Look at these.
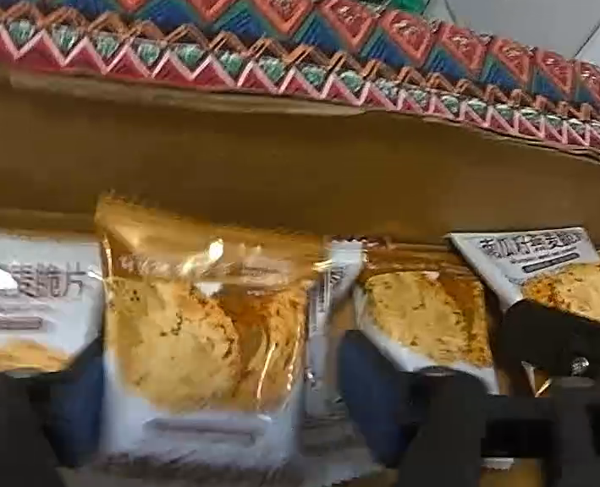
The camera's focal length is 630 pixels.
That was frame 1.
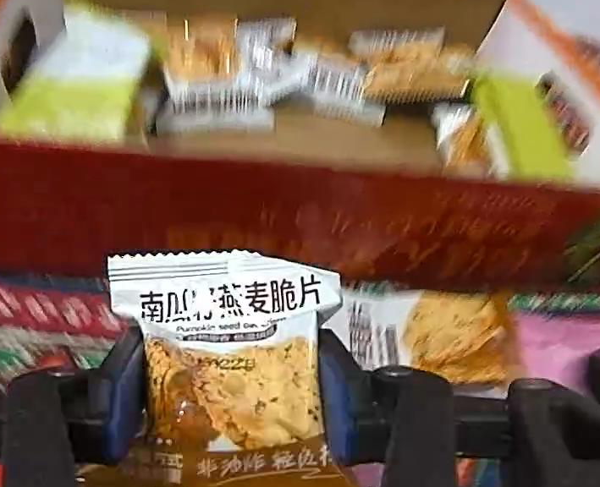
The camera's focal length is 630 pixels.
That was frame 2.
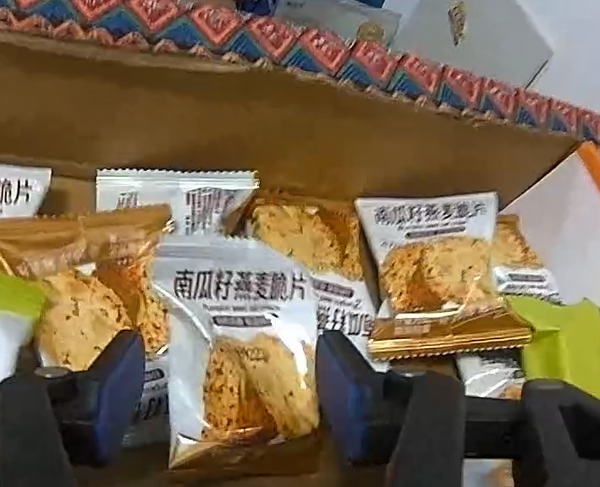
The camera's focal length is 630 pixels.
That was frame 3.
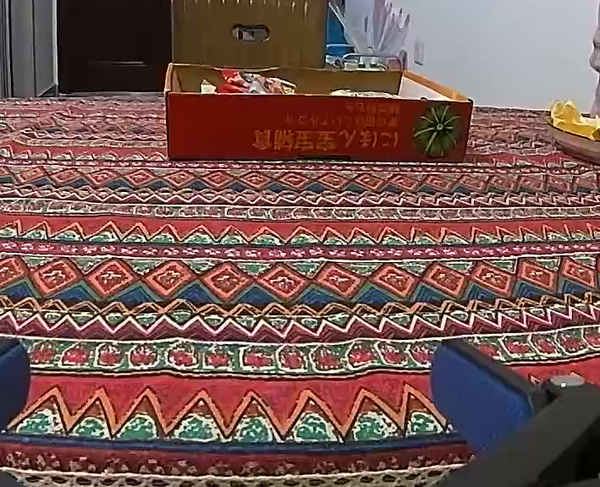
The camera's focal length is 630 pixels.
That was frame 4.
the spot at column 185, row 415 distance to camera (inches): 10.3
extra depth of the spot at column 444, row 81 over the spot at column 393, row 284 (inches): 61.7
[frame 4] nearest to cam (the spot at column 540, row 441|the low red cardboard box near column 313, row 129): spot at column 540, row 441
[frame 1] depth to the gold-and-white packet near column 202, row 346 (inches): 5.4
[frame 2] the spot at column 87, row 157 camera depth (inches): 7.4
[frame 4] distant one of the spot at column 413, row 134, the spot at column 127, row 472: spot at column 413, row 134
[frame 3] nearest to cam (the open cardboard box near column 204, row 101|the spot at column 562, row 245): open cardboard box near column 204, row 101
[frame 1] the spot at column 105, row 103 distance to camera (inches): 5.7
